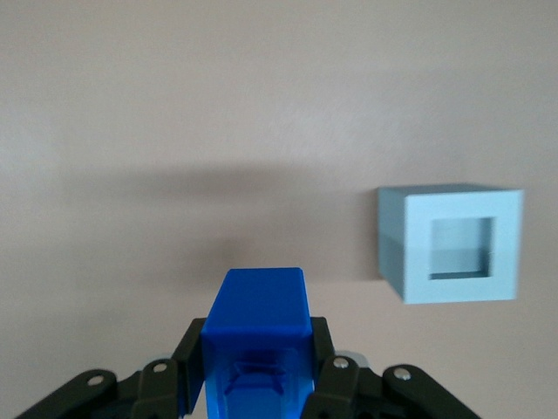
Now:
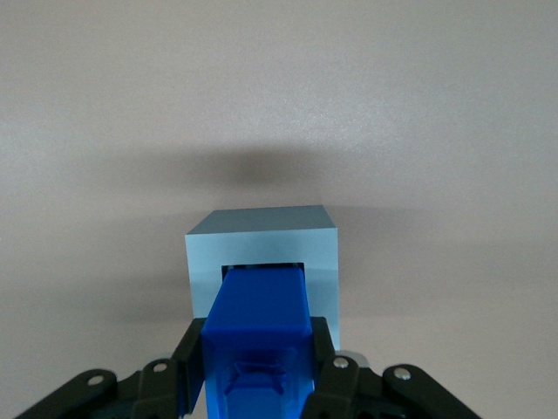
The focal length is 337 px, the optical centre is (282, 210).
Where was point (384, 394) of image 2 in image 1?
on the gripper
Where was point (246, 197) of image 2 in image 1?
[403, 177]
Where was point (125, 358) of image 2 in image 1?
hidden
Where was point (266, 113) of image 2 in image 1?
[424, 110]
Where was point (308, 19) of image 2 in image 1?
[460, 36]
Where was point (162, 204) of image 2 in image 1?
[335, 183]
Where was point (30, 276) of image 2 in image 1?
[218, 244]
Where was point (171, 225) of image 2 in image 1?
[341, 200]
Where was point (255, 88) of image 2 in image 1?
[416, 89]
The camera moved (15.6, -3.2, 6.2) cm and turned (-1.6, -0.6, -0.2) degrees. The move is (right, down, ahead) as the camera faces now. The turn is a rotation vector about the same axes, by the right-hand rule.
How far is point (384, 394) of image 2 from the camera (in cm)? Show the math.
In image 1: it moves with the camera, so can't triangulate
Depth by eye ≈ 9.7 cm
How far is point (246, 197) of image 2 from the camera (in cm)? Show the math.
In image 1: (403, 177)
Lens distortion: small
Without the rotation = (403, 177) rotated by (1.6, 0.6, 0.2) degrees = (408, 168)
Shift in x = 408 - 246 = 162 px
Pixels from centre = 408 - 282 = 126 px
Depth = (focal length * move right - pixels from centre * move ahead) / shift = (337 * 15.6 - 126 * 6.2) / 162 = (5257.2 - 781.2) / 162 = 4476 / 162 = 27.6 cm
